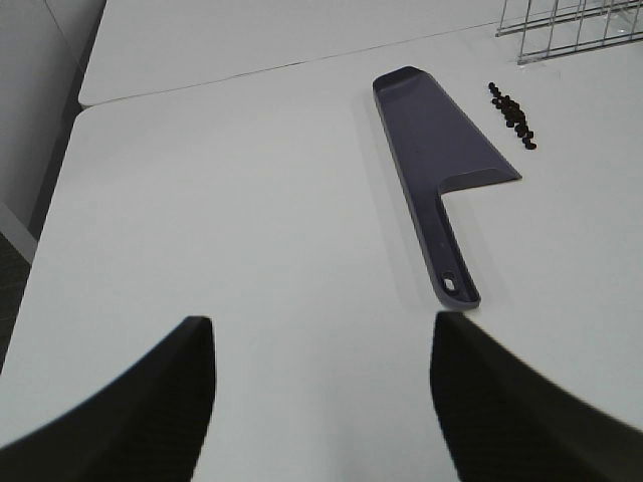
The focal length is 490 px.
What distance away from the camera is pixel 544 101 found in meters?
0.550

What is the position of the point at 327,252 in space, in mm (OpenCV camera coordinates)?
(7, 30, 452)

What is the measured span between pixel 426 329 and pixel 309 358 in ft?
0.308

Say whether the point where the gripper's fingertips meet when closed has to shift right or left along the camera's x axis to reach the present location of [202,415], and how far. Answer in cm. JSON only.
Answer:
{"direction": "left", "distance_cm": 2.6}

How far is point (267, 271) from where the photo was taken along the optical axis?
0.447 m

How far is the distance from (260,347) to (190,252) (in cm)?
12.9

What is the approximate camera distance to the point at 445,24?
0.682 m

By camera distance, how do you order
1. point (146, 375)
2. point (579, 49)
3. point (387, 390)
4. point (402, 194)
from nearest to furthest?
point (146, 375)
point (387, 390)
point (402, 194)
point (579, 49)

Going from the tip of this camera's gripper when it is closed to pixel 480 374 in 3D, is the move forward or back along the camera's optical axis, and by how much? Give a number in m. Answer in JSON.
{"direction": "back", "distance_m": 0.030}

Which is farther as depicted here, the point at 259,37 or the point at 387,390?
the point at 259,37

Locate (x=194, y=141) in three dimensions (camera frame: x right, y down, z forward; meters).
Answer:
(-0.148, -0.092, 0.585)

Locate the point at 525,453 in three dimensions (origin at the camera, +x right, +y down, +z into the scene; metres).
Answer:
(0.030, 0.034, 0.073)

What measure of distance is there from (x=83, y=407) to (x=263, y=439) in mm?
301

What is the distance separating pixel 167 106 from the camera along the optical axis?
638 mm

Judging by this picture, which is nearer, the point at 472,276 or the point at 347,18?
the point at 472,276

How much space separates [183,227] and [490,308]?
11.69 inches

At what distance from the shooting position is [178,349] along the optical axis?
0.318ft

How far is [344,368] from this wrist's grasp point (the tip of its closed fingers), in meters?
0.270

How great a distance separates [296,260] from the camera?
0.450m

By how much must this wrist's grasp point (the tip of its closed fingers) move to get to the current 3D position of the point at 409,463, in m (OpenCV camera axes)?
(0.059, 0.129, 0.208)

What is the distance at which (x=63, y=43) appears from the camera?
78.8cm

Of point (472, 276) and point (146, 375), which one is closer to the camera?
point (146, 375)

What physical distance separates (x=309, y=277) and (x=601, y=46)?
0.464 metres

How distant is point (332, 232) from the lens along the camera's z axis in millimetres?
467

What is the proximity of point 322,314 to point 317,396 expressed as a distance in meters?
0.068

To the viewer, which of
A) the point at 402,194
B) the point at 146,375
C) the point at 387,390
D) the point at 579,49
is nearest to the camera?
the point at 146,375

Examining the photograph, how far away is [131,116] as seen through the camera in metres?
0.635
